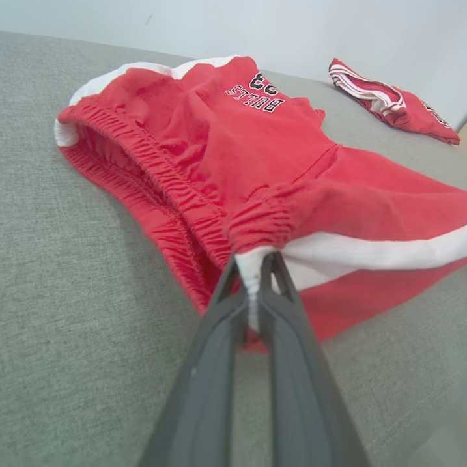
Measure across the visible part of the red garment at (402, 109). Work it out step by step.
Real size ~ 24.9 cm
Opposite edges: (330, 76), (458, 135)
Size in the image = sqrt((458 - 330)**2 + (135 - 76)**2) = 141 px
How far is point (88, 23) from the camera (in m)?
0.470
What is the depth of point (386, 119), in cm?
46.5
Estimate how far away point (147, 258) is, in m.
0.171
